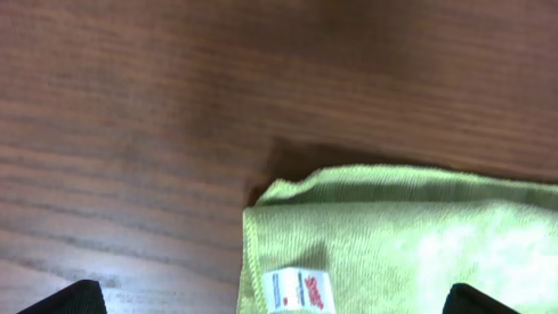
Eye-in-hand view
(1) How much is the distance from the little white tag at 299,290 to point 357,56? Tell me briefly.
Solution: Roughly 13.3 cm.
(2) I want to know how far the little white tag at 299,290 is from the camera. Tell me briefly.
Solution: Somewhere near 18.5 cm.
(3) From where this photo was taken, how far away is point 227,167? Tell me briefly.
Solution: Close to 20.3 cm.
